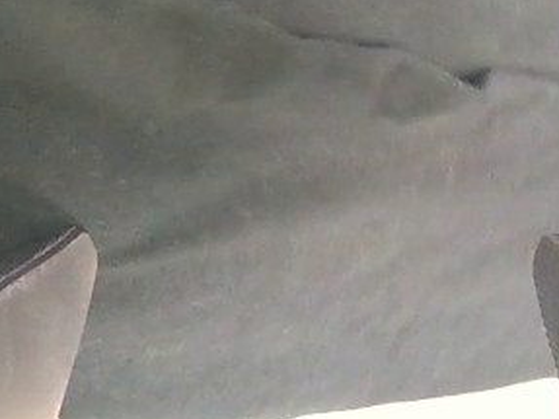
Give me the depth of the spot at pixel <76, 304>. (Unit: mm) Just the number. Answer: 142
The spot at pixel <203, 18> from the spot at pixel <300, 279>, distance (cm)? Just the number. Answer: 7
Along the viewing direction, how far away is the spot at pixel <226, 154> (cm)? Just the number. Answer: 15
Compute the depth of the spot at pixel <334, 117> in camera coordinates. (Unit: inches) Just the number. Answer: 6
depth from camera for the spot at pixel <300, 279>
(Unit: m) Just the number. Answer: 0.18
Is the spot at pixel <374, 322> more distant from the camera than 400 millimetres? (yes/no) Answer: No.
